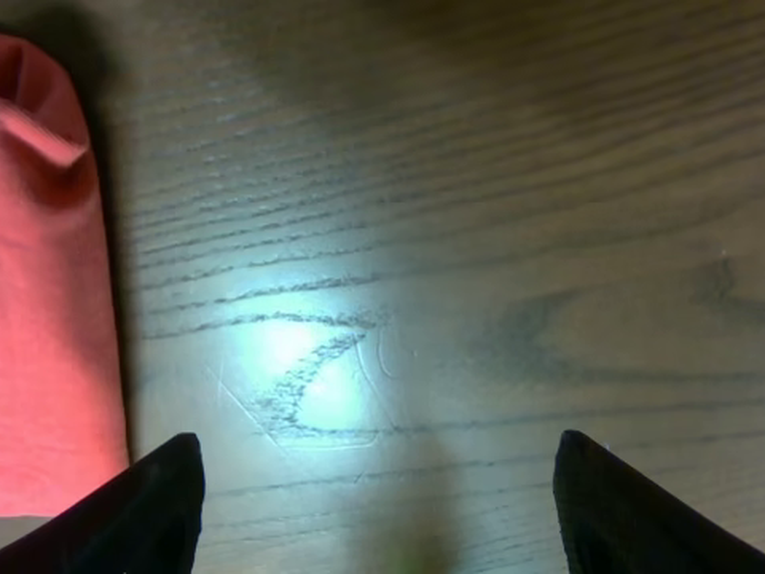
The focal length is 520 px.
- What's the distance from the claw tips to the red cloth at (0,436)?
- approx. 17.4 centimetres
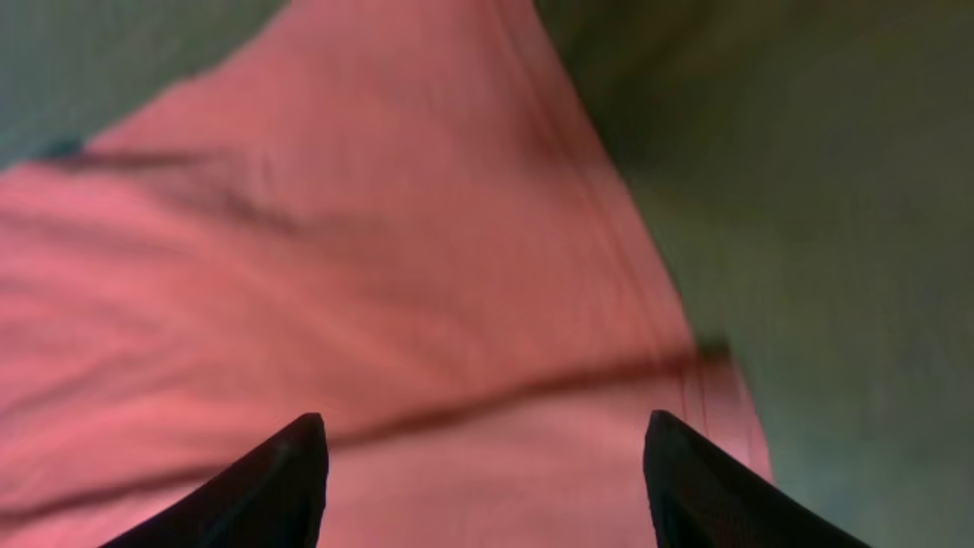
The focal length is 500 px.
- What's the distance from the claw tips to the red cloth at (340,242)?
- approx. 14.7 centimetres
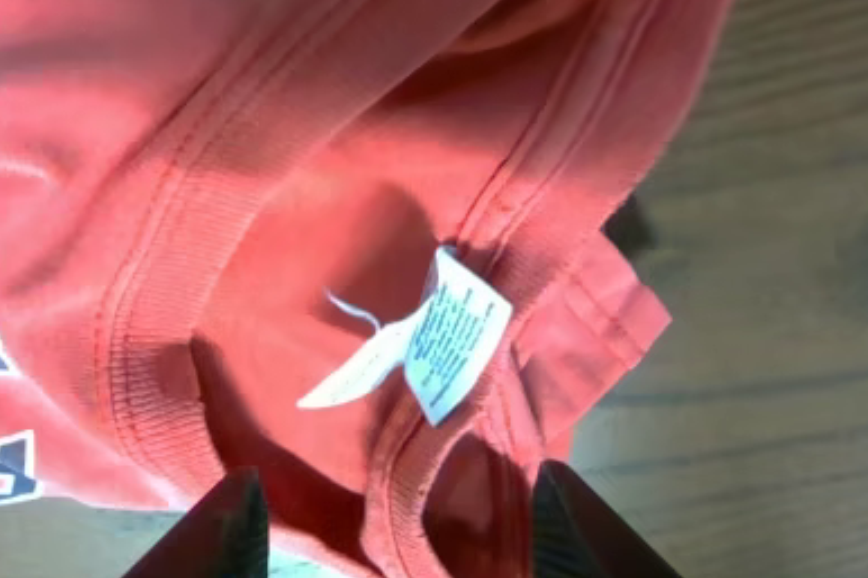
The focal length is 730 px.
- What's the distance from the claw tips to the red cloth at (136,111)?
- approx. 7.4 centimetres
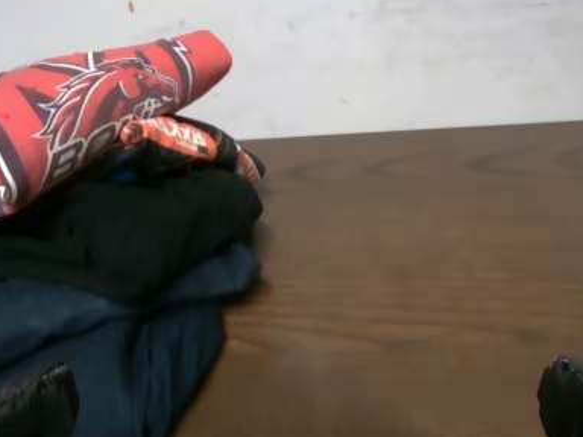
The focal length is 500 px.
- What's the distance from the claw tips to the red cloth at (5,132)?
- approx. 21.8 centimetres
